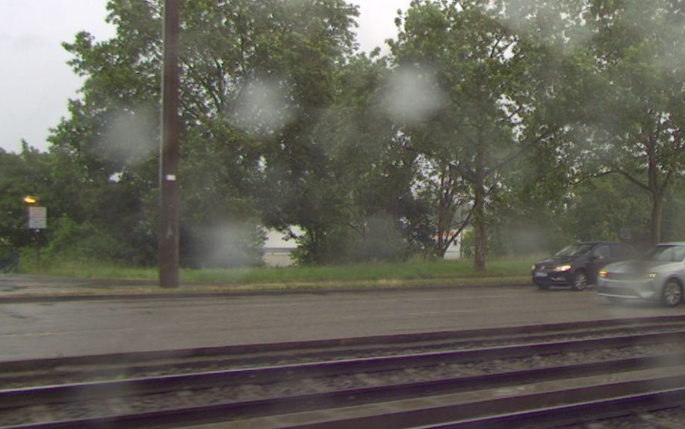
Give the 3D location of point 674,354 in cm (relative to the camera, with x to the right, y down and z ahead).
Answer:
(425, 172, 938)

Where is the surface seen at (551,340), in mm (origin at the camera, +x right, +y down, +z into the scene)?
(2935, 1695, 10442)

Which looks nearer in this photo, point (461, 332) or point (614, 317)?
point (461, 332)

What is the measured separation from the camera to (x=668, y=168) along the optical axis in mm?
33875

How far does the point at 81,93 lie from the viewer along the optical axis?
123ft

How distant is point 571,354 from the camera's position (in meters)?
10.1

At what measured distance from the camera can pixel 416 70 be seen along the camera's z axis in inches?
1114

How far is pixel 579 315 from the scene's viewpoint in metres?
13.4

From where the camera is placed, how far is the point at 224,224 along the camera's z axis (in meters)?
34.7

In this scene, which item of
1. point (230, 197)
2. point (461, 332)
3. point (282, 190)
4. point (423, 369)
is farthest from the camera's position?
point (282, 190)

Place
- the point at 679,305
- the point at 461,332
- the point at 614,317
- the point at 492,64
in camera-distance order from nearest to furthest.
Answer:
the point at 461,332
the point at 614,317
the point at 679,305
the point at 492,64

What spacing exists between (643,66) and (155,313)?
20.5 m

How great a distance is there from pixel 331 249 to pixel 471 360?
39.6 m

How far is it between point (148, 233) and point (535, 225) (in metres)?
38.8

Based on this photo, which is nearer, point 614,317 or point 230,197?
point 614,317

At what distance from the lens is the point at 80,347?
9855mm

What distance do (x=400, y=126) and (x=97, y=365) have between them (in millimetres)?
21305

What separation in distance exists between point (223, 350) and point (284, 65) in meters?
26.3

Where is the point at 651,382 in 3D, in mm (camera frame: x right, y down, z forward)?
(3284, 1714, 7799)

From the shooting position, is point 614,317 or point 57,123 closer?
point 614,317

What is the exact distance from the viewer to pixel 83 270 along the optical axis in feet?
97.2

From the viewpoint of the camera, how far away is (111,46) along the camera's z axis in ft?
128

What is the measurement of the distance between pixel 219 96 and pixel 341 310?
25133mm
